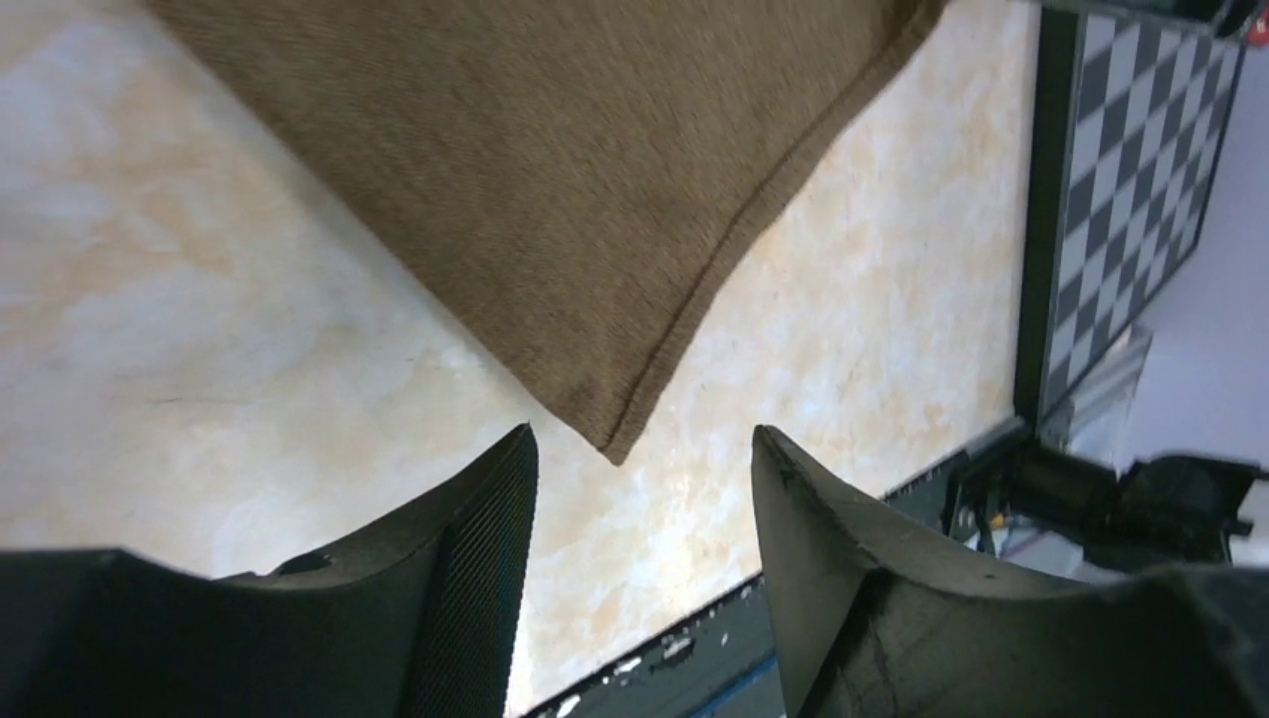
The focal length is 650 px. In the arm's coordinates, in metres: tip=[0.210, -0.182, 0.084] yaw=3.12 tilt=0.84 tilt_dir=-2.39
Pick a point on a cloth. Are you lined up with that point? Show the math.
Cloth: at (566, 145)
Where the gripper would land, going straight down: (530, 379)
Error right in the picture ≈ 0.020 m
Error up in the picture ≈ 0.065 m
Picture right, in the arm's axes = (cos(yaw), sin(yaw)) = (cos(3.12), sin(3.12)) = (-1.000, 0.022)
Picture up, in the arm's axes = (-sin(yaw), cos(yaw)) = (-0.022, -1.000)
Move = error right * picture right + error up * picture up = 0.020 * (-1.000, 0.022) + 0.065 * (-0.022, -1.000) = (-0.021, -0.065) m
Goal = tip + move = (0.210, -0.182) + (-0.021, -0.065) = (0.189, -0.247) m
Distance to move = sqrt((-0.021)^2 + (-0.065)^2) = 0.068 m
Lined up (within 0.02 m)? 0.068 >= 0.02, so no
